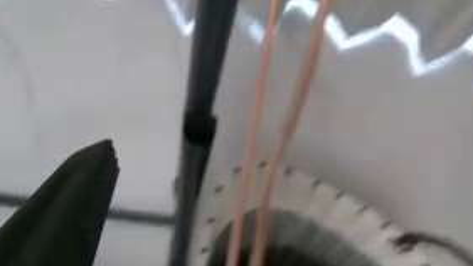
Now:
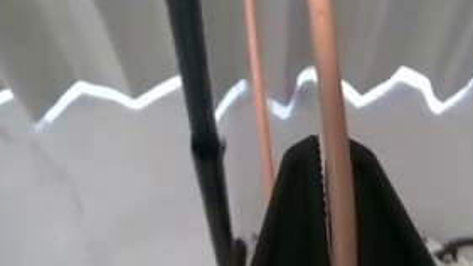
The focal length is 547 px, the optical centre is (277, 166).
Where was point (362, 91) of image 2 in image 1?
[349, 34]
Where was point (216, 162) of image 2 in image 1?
[207, 147]
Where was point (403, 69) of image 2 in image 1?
[395, 20]
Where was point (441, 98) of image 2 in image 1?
[427, 58]
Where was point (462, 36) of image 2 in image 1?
[464, 3]
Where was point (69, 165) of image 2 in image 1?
[24, 44]
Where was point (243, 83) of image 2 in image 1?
out of view
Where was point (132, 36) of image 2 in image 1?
out of view
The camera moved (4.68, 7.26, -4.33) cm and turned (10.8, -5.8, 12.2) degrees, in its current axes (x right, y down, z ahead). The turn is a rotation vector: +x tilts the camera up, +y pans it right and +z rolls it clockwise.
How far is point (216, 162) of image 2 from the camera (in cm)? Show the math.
Same point in image 1: (207, 147)
Lens distortion: small
Without the rotation = (207, 147) rotated by (-10.8, 5.8, -12.2) degrees = (271, 259)
Parallax in y = 259 − 162 = 97 px
Pixels from centre = 259 − 166 = 93 px
Depth = (focal length × move down − pixels from centre × move ahead) / parallax = (547 × 7.26 − 93 × (-4.33)) / 97 = (3971.22 − (-402.69)) / 97 = 4373.91 / 97 = 45.1 cm
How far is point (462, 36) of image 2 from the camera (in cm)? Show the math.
Same point in image 1: (464, 3)
Lens distortion: small
Without the rotation = (464, 3) rotated by (-10.8, 5.8, -12.2) degrees = (490, 65)
Parallax in y = 65 − 36 = 29 px
Pixels from centre = 65 − 166 = -101 px
Depth = (focal length × move down − pixels from centre × move ahead) / parallax = (547 × 7.26 − (-101) × (-4.33)) / 29 = (3971.22 − 437.33) / 29 = 3533.89 / 29 = 121.9 cm
